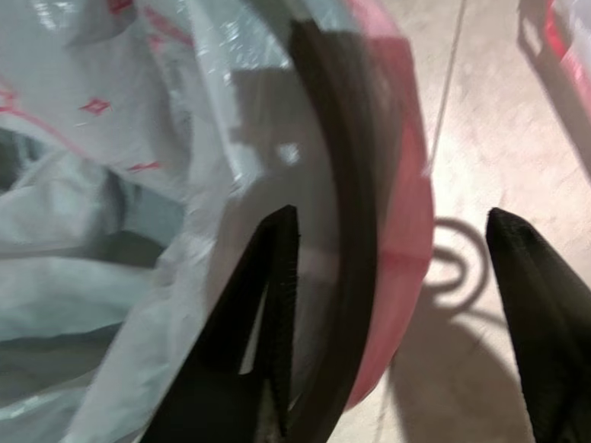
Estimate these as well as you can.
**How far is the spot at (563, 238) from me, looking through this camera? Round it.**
The camera is 16 inches from the spot at (563, 238).

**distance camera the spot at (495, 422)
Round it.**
Around 16 inches.

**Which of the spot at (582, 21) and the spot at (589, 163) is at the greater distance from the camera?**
I think the spot at (589, 163).

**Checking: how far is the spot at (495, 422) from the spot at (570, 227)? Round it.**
Somewhere around 7 inches.

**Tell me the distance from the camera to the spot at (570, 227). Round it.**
Its depth is about 15 inches.

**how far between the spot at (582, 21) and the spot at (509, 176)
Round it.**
About 5 inches, straight-line.

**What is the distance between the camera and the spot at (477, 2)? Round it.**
Close to 15 inches.

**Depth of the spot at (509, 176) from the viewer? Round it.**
About 16 inches from the camera.

